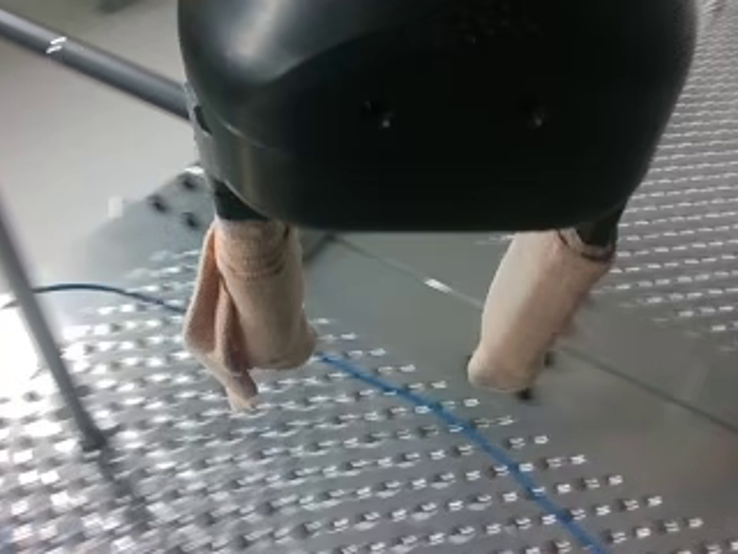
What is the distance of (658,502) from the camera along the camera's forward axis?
34.4 centimetres

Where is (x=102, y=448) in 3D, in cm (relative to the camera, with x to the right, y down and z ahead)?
(-13.2, 8.5, 34.5)

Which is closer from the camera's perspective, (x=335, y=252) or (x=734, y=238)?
(x=335, y=252)

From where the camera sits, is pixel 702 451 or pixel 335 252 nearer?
pixel 702 451

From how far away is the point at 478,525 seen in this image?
0.33m

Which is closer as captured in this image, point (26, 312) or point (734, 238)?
point (26, 312)

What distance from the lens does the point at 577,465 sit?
35.6cm

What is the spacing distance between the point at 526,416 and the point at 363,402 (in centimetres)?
8.8

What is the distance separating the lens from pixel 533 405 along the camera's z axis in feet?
1.25

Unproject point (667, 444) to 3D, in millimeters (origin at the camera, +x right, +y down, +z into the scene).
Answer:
(157, 88, 369)

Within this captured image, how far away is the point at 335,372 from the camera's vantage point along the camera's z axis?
0.39m

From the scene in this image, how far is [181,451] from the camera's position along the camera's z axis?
1.136ft

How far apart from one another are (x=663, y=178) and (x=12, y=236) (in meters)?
0.46

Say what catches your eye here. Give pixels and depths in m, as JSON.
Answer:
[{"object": "thin post", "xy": [28, 305], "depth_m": 0.278}]

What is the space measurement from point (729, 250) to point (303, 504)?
34.3 cm

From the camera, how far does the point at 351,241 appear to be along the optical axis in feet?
1.53

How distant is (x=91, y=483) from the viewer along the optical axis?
1.086 ft

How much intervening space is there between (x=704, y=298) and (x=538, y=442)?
6.59 inches
